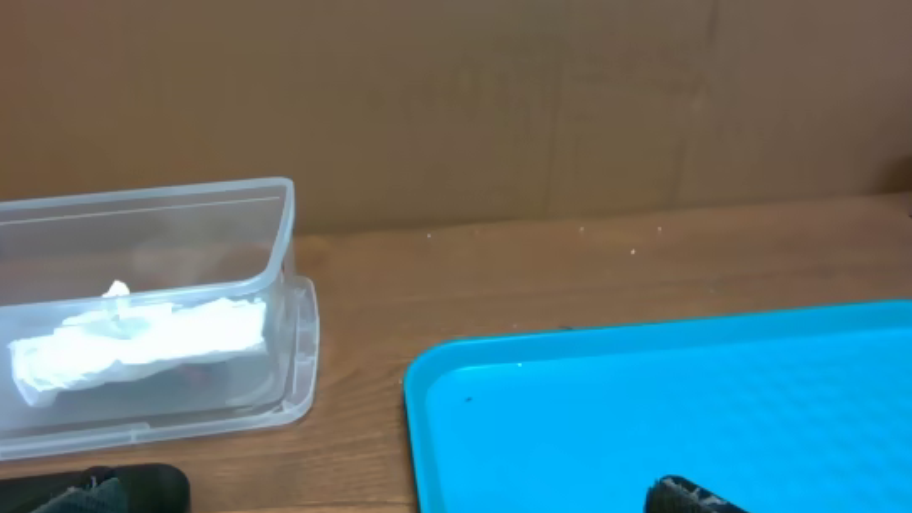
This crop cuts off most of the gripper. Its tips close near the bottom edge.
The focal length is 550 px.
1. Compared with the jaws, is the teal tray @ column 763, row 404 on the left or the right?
right
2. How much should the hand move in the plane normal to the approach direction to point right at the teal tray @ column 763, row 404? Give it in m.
right: 0.231 m; down: 0.130 m
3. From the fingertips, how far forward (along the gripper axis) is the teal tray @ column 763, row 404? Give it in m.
0.203 m
